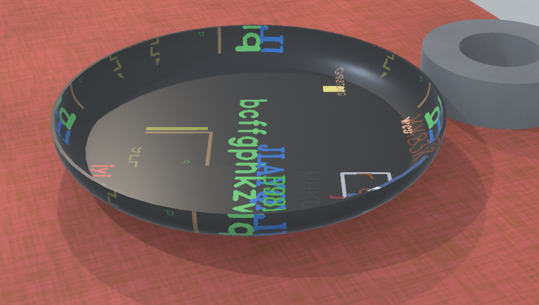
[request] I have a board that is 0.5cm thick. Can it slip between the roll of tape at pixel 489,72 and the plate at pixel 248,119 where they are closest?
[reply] Yes
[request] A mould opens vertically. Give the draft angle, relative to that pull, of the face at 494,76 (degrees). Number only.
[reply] 90
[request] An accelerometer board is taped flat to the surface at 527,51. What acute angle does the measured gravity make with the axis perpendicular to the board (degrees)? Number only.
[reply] 90
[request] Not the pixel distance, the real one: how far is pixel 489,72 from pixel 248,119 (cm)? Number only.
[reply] 9.1
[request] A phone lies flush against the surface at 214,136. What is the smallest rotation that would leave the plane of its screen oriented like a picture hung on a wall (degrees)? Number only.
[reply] 90
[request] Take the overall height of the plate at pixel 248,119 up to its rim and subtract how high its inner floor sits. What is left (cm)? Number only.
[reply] 1.4
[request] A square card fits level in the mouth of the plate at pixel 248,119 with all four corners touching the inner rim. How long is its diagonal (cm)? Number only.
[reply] 13.4
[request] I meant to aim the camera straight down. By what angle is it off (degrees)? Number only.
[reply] 59
